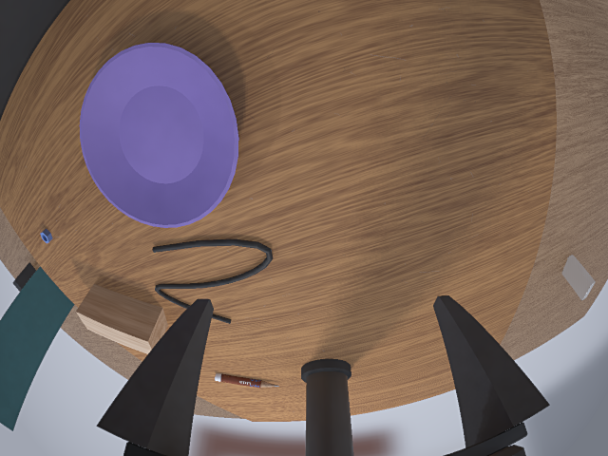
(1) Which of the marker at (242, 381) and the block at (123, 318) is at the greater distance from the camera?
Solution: The marker, it's more distant.
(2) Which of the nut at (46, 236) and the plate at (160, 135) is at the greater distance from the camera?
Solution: The nut, it's more distant.
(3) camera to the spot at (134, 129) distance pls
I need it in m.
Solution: I'd estimate 0.169 m.
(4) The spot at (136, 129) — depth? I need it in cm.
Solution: About 16.9 cm from the camera.
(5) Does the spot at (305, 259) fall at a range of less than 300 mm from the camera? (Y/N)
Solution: Y
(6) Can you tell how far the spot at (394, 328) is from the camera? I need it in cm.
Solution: I'd estimate 32.8 cm.
